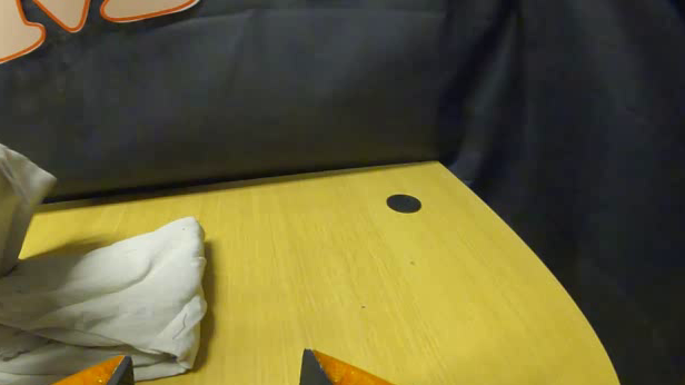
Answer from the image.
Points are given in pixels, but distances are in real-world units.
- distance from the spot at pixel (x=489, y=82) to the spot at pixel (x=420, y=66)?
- 0.166 metres.
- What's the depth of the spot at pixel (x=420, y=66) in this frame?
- 0.579 metres.
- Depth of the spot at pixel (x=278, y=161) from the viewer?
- 0.612 metres.
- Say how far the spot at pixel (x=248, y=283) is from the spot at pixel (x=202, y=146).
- 0.287 metres.
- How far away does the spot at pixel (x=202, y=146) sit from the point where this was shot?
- 0.552 metres.
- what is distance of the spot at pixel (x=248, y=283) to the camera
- 0.399 metres.
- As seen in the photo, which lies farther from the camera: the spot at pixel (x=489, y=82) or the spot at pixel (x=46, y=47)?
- The spot at pixel (x=489, y=82).
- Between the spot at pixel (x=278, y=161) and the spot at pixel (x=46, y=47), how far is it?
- 0.456 metres.
